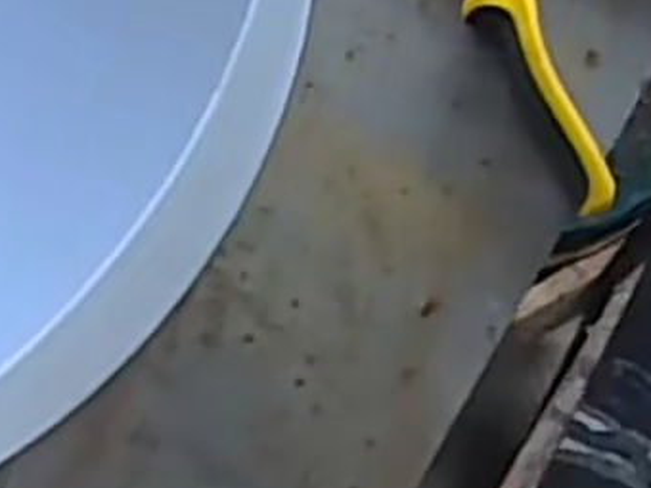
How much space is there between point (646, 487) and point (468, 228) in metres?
0.220

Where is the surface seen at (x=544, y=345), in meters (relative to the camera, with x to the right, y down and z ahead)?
(0.205, 0.095, 1.276)

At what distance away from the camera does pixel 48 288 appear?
734 mm

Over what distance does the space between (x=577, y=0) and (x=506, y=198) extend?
8.9cm

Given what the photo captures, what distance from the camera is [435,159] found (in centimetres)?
57.7

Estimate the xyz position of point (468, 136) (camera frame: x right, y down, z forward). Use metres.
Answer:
(0.060, -0.045, 0.578)

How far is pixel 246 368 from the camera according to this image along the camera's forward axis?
0.564m

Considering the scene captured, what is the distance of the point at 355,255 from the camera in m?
0.570

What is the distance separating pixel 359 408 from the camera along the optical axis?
560 millimetres

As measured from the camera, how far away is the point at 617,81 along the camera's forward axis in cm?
57.2

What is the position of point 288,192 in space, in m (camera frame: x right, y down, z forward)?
(-0.015, -0.021, 0.576)

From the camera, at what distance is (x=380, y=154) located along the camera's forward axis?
1.897 ft

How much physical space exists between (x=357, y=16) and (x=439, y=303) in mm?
130

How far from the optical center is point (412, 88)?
581mm

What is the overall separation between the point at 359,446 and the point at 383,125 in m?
0.135

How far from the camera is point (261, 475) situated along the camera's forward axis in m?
0.557

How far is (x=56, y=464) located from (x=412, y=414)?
146 millimetres

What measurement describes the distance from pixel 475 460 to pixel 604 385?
55.3 centimetres
